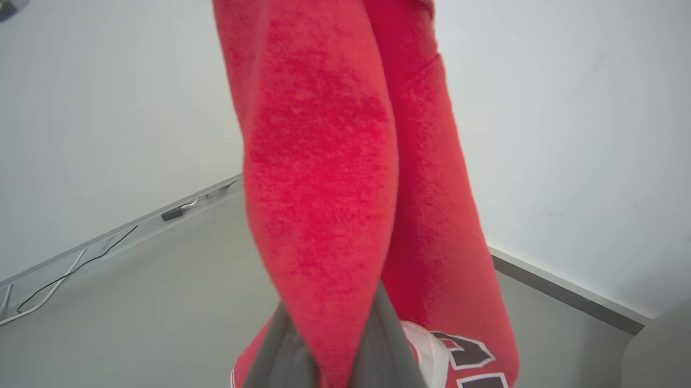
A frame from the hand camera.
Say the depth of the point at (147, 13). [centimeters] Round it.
51
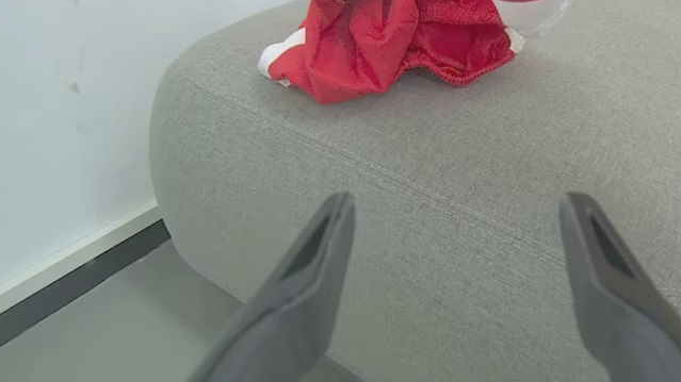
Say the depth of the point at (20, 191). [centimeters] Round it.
62
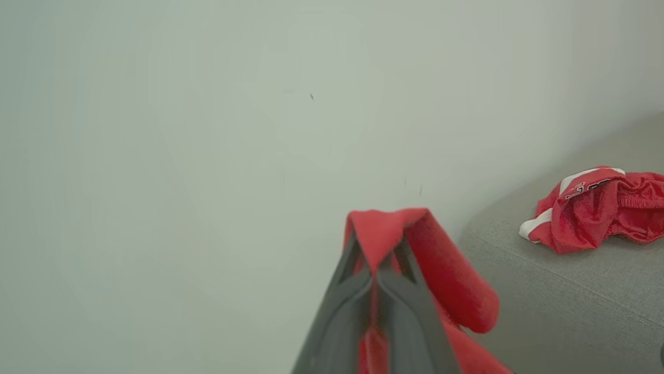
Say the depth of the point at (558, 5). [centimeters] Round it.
79
